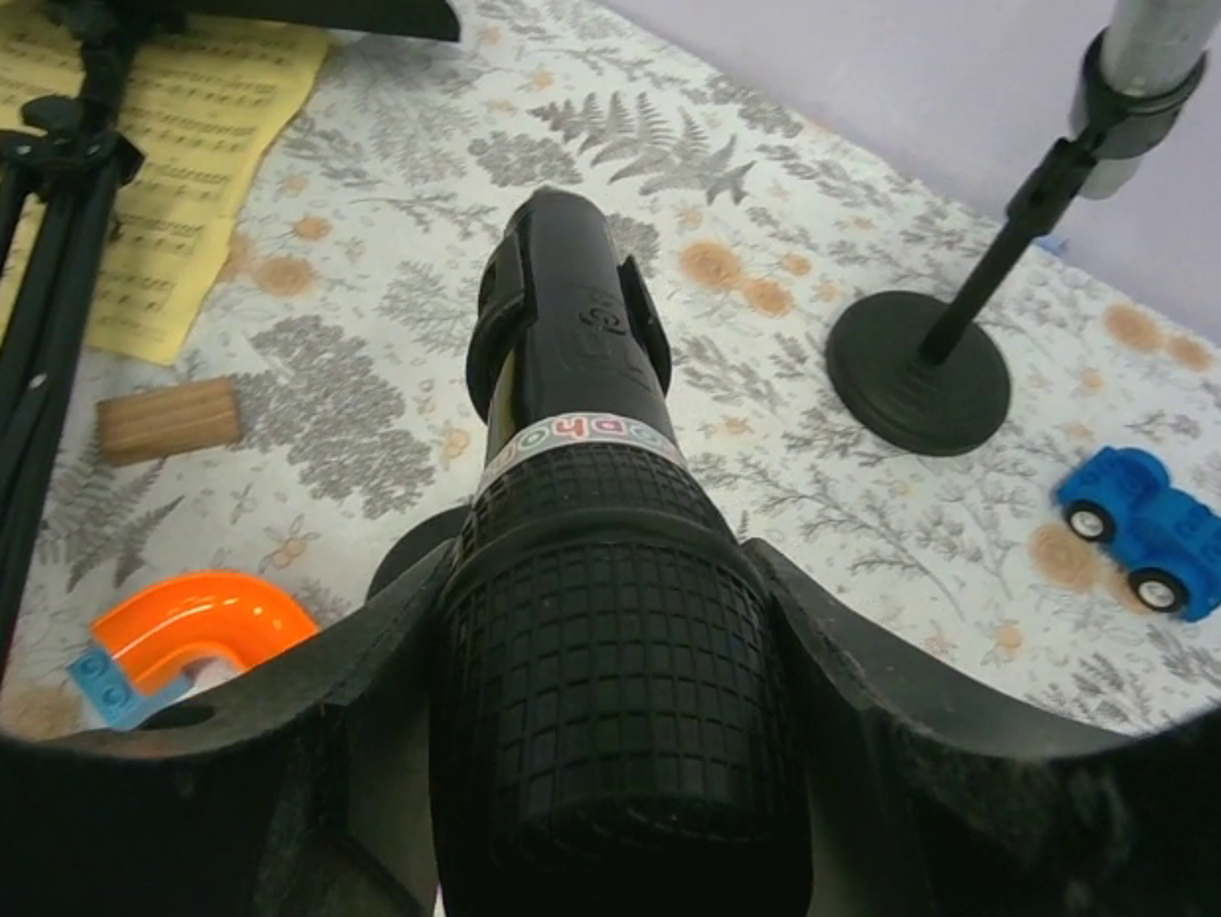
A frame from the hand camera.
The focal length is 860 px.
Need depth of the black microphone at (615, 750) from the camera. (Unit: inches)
3.4 in
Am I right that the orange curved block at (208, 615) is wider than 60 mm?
No
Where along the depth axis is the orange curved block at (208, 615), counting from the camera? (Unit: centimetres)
33.5 cm
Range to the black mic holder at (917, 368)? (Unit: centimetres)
49.3 cm
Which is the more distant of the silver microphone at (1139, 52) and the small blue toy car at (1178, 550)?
The small blue toy car
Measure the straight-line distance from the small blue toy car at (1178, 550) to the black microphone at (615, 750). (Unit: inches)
18.1 in
